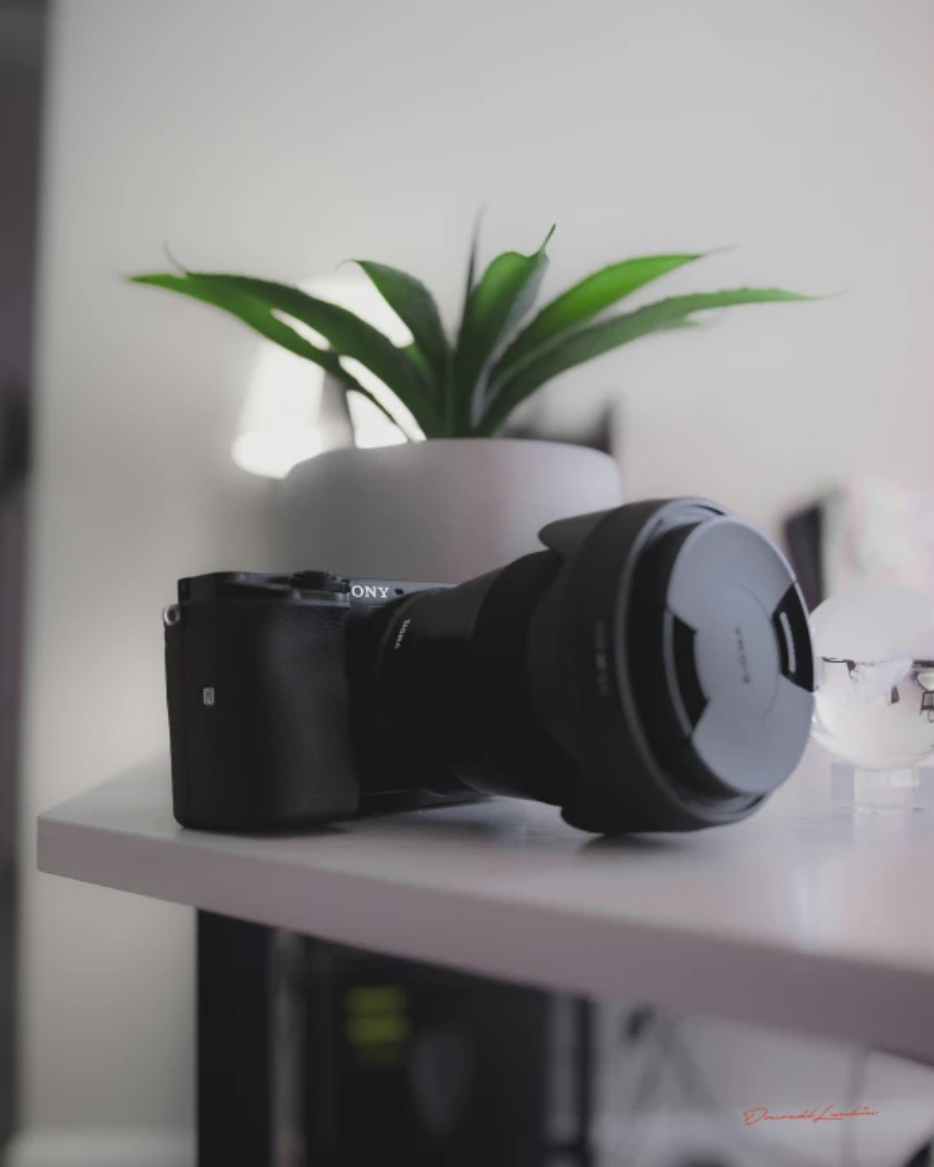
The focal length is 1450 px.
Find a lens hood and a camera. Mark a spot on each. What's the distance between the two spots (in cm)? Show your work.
Lens hood: at (670, 666), depth ≈ 31.7 cm
Camera: at (502, 679), depth ≈ 34.4 cm
Difference across the image ≈ 3.7 cm
Depth difference = 34.4 - 31.7 = 2.7 cm
Total distance = √(difference across the image² + depth difference²) = √(3.7² + 2.7²) = 4.6 cm
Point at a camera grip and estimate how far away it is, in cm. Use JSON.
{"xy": [258, 715], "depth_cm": 35.4}
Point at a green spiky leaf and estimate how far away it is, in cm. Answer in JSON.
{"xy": [611, 340], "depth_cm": 56.4}
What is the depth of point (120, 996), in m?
0.667
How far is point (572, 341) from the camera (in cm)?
56.5
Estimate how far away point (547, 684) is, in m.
0.326
